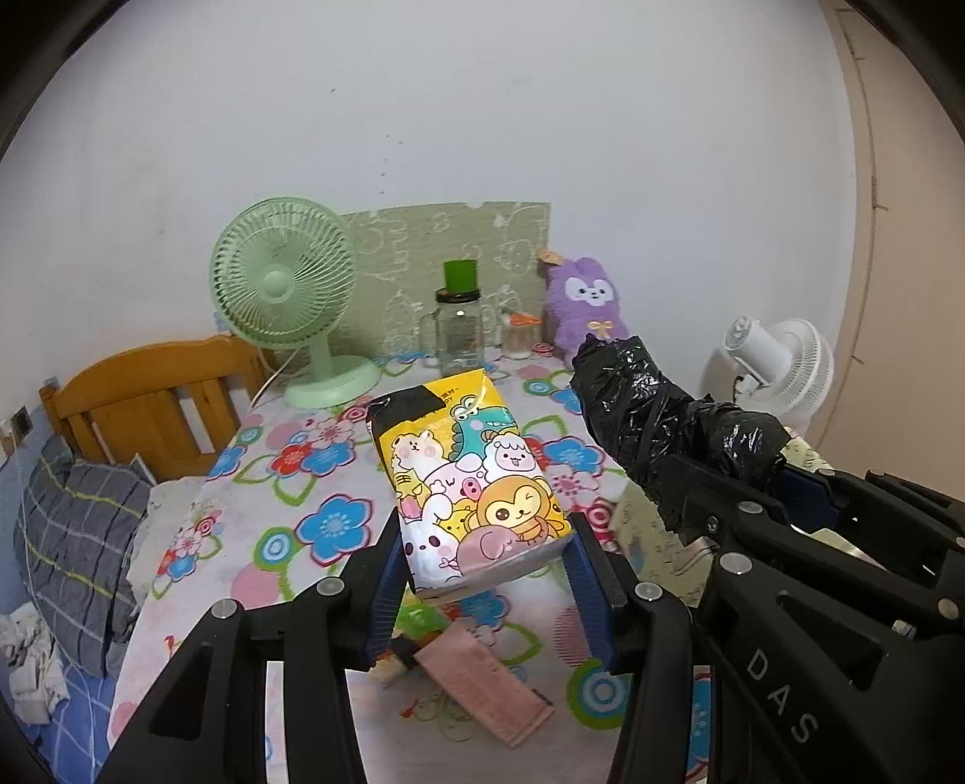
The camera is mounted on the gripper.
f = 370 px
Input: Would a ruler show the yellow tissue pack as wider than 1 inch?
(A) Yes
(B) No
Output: A
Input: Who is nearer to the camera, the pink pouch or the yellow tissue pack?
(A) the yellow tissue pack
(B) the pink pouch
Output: A
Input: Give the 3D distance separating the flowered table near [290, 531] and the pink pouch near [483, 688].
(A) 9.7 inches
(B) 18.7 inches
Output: A
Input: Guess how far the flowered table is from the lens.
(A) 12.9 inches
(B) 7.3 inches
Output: A
